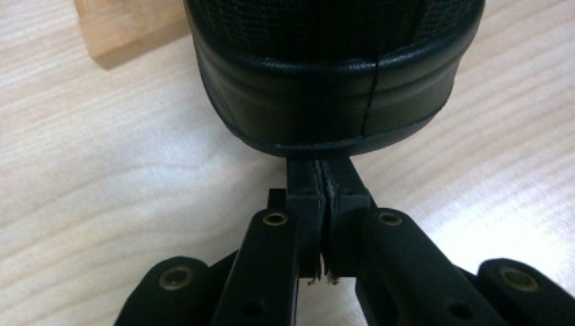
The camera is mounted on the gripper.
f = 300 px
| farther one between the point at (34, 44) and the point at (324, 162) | The point at (34, 44) |
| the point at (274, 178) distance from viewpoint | 116 mm |
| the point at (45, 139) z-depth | 124 mm |
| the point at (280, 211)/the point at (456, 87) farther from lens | The point at (456, 87) |
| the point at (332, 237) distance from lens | 78 mm |
